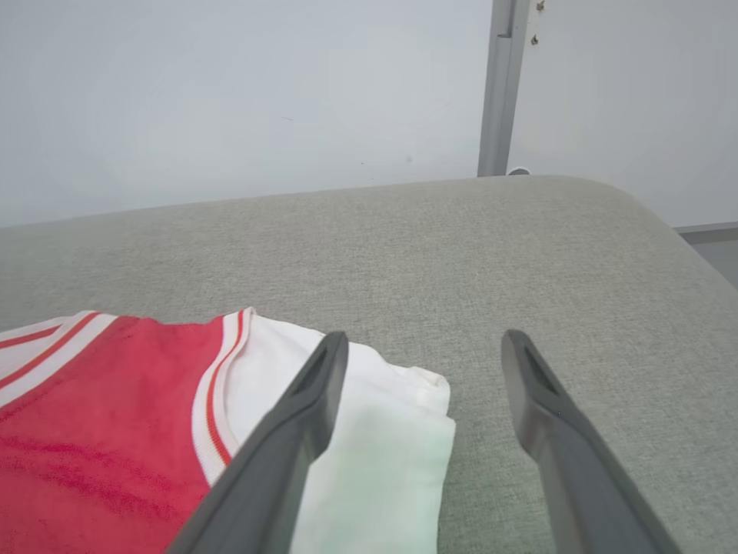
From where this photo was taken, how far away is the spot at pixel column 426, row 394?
Close to 18.8 centimetres.

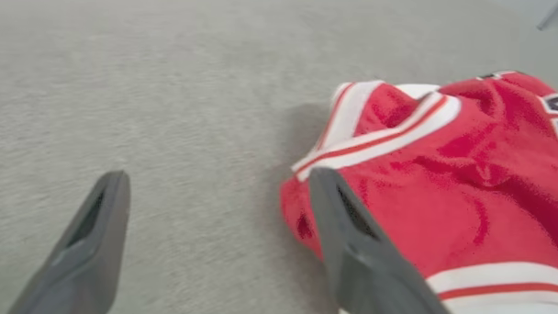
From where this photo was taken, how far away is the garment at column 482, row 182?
Close to 22.9 centimetres.

